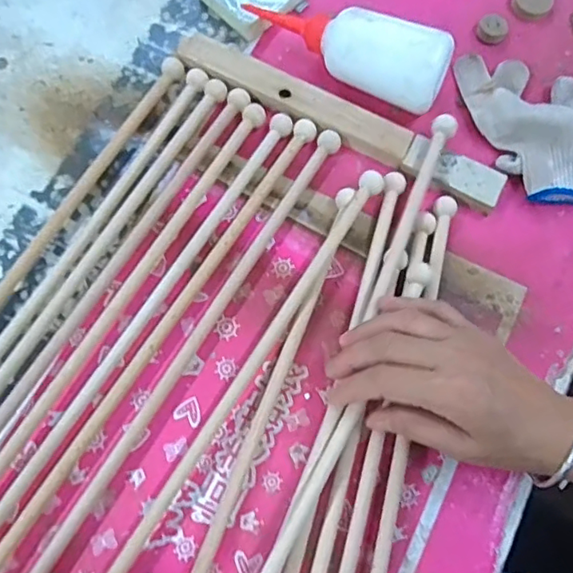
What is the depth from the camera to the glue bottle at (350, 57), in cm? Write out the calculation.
Opposite edges: (241, 8), (445, 76)
Actual size parallel to the image plane: about 17.6 cm
Size in the image = sqrt((445 - 241)^2 + (76 - 8)^2) = 215 px
Focal length: about 550 px
Distance from the camera = focal length * actual size / size in the image = 550 * 17.6 / 215 = 45.0 cm
